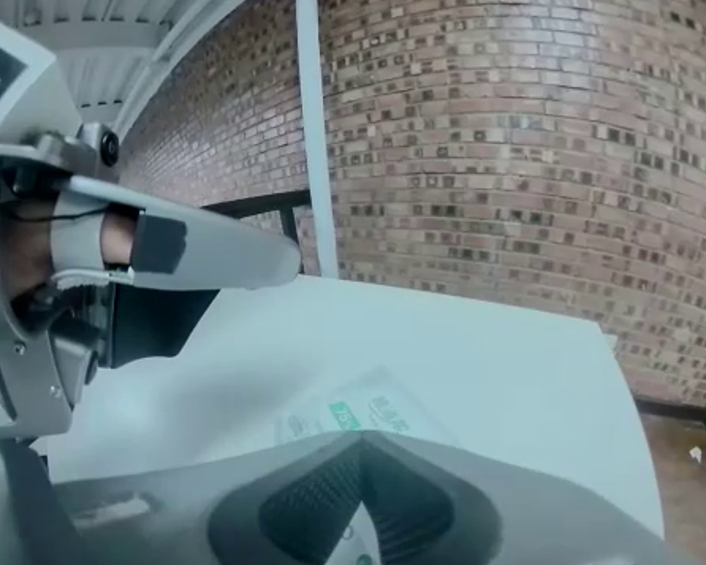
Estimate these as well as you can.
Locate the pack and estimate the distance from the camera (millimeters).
[369, 413], 237 millimeters
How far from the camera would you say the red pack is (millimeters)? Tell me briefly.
I can't tell, because I don't see any red pack.
